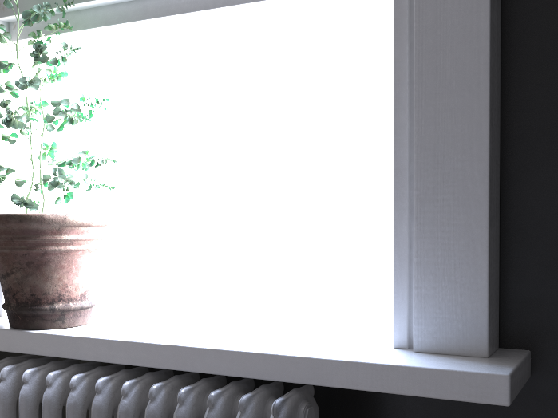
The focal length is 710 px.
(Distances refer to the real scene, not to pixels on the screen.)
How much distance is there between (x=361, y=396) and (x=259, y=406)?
1.17 feet

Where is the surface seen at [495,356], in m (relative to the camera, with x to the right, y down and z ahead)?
(0.51, 0.34, 1.63)

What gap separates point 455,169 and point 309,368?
578 mm

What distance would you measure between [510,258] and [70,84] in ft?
6.08

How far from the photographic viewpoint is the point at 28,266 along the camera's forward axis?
205 cm

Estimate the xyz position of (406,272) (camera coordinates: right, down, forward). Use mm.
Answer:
(315, 157, 1732)

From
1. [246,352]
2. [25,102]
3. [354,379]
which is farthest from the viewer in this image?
[25,102]

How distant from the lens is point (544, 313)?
168 cm

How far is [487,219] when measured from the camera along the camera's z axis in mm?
1615

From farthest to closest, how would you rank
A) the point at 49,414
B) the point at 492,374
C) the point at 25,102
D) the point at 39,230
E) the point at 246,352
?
1. the point at 25,102
2. the point at 39,230
3. the point at 49,414
4. the point at 246,352
5. the point at 492,374

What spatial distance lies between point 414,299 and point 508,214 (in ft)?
1.03

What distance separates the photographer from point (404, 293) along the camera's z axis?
1732 mm

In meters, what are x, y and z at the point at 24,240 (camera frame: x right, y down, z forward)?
(-0.73, 0.09, 2.04)

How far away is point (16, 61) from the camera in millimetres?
2456

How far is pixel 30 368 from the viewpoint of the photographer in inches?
81.3

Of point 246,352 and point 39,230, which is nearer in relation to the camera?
point 246,352

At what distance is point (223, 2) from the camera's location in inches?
80.4

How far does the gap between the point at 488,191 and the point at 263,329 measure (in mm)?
797

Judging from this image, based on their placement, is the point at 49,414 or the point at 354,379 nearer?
the point at 354,379

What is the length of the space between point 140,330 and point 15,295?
0.38 m

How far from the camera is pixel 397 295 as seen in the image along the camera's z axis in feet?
5.71

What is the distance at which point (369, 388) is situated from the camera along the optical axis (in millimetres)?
1575

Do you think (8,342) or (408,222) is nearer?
(408,222)
